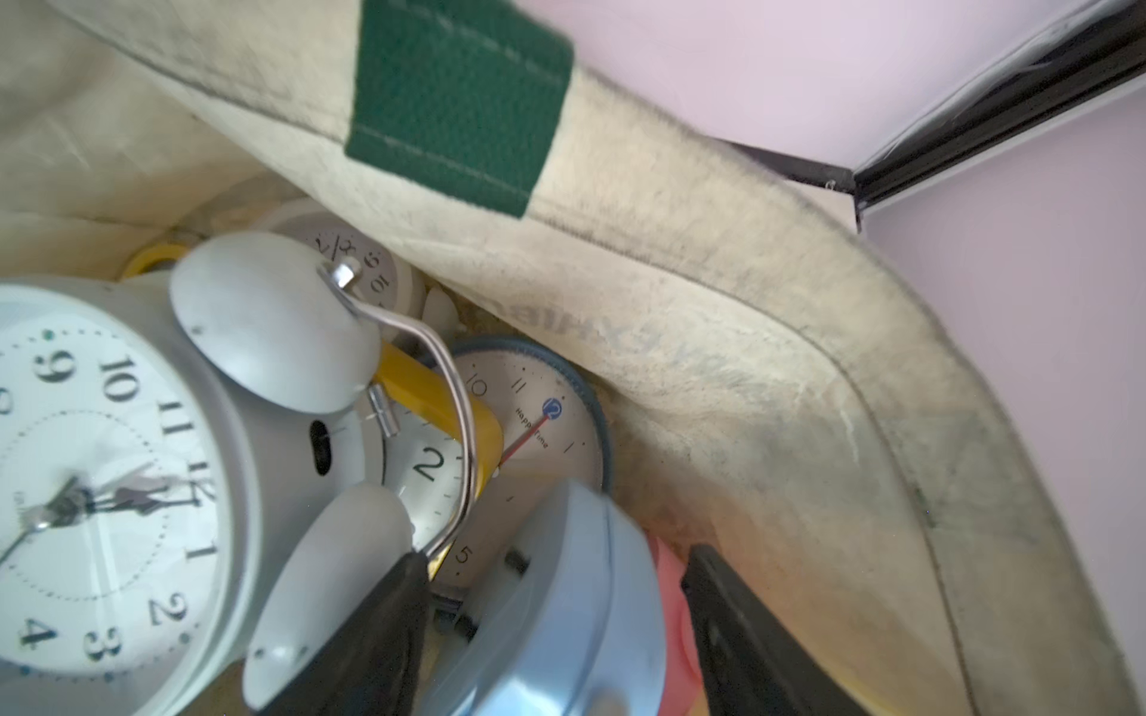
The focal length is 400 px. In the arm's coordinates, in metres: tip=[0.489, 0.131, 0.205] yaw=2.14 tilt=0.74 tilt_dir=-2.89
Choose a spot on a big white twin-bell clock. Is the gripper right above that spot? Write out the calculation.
Big white twin-bell clock: pixel (112, 471)
Where the gripper would land: (499, 507)
Error right in the image: about -0.101 m
Error up in the image: about 0.021 m
Image right, in the arm's axes = (cos(yaw), sin(yaw)) = (cos(2.14), sin(2.14)) = (-0.539, 0.842)
Image up, in the arm's axes = (-sin(yaw), cos(yaw)) = (-0.842, -0.539)
Move = error right * image right + error up * image up = -0.101 * (-0.539, 0.842) + 0.021 * (-0.842, -0.539) = (0.037, -0.096) m
New position = tip + move = (0.489, 0.131) + (0.037, -0.096) = (0.526, 0.035) m
Distance to move = sqrt(0.037^2 + (-0.096)^2) = 0.103 m
Lined up (within 0.02 m)? 0.103 >= 0.02, so no
